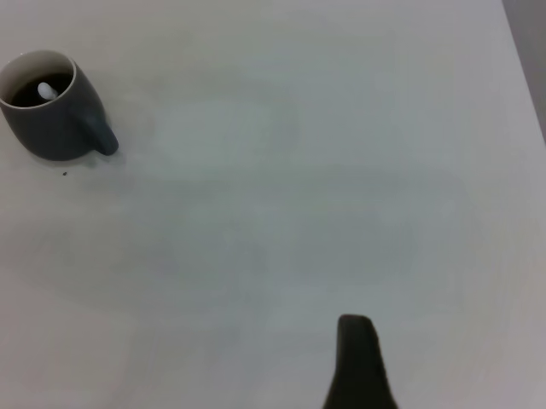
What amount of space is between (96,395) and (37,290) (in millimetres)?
119

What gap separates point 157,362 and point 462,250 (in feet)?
1.015

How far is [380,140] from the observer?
0.581 metres

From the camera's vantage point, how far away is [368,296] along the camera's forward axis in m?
0.492

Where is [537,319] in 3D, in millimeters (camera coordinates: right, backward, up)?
(247, -482, -102)

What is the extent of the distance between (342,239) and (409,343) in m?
0.117

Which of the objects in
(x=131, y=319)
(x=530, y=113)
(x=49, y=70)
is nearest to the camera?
(x=131, y=319)

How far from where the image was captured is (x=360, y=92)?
61.4 cm

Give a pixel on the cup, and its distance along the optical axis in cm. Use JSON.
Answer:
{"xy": [55, 128], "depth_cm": 50.9}

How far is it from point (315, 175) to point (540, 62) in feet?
1.198

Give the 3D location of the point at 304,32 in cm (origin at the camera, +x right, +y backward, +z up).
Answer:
(4.5, -66.1, 22.4)

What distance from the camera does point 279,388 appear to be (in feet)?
1.479

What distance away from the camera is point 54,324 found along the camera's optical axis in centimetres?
47.9

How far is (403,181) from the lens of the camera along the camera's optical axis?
554 millimetres

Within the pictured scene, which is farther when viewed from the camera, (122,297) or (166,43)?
(166,43)

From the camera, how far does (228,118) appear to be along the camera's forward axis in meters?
0.595

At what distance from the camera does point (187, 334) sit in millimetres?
473

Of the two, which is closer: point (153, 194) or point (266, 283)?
point (266, 283)
